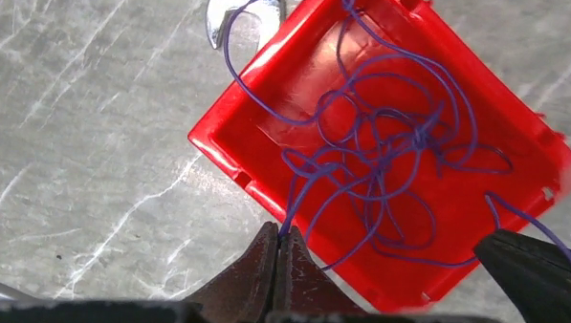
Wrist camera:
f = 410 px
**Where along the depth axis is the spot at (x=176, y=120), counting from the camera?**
around 285 millimetres

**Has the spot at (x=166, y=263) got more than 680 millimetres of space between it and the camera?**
no

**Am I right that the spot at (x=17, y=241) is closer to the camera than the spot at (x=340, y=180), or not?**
no

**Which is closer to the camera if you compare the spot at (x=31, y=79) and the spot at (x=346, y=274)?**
the spot at (x=346, y=274)

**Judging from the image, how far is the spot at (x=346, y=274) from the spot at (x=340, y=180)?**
around 78 millimetres

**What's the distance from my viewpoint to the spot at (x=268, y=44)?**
around 191 millimetres

